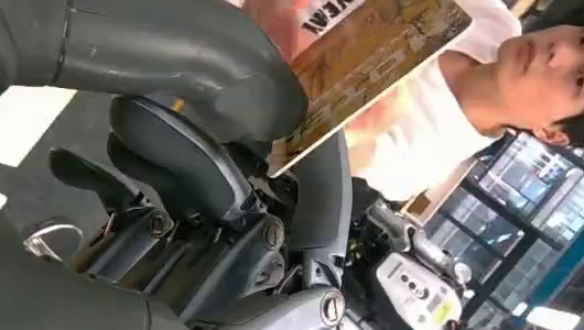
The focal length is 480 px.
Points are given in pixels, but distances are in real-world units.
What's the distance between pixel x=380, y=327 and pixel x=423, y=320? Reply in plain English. Best guess: 0.17 meters.
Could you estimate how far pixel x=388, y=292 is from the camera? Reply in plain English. Estimated at 1.84 meters.
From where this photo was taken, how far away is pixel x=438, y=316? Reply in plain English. About 1.80 meters from the camera.
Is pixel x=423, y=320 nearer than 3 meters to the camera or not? yep
